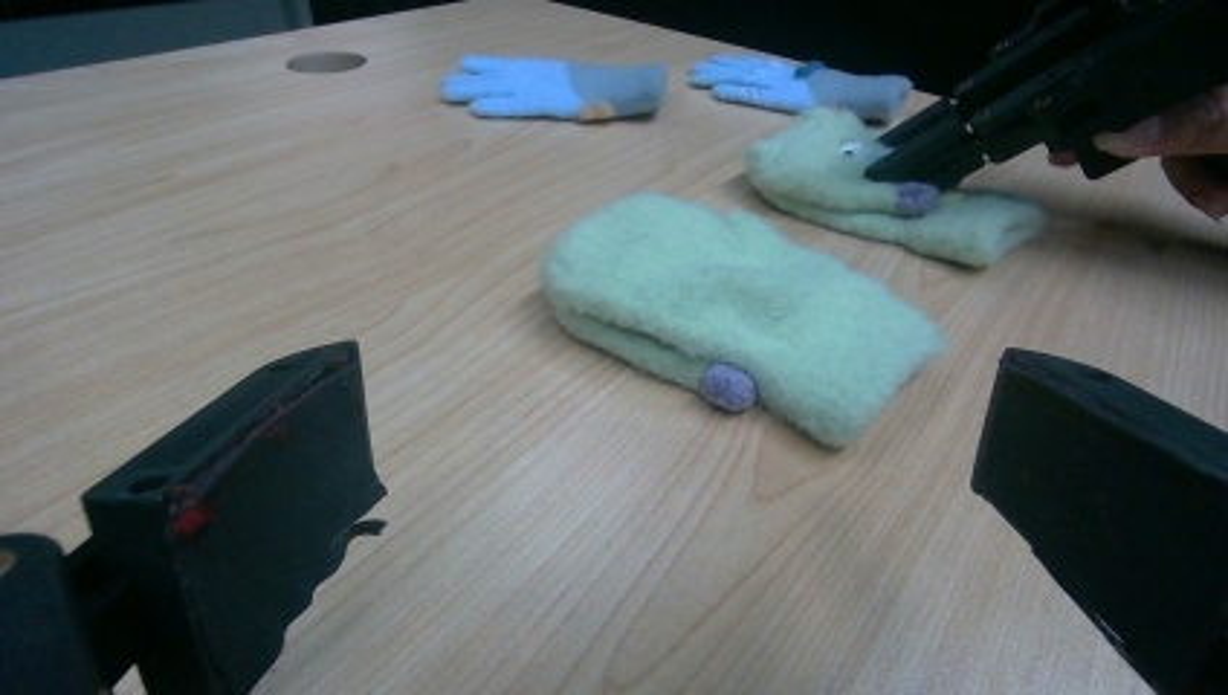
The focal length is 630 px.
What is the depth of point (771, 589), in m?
0.138
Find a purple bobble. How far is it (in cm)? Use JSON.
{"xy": [728, 383], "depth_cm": 17.2}
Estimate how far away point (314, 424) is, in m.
0.078
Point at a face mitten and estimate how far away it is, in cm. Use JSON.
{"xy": [684, 288], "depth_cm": 18.7}
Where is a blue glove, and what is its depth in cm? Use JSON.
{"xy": [766, 82], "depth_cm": 39.1}
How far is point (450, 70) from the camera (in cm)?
40.9
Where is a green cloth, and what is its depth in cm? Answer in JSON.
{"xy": [806, 166], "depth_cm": 26.8}
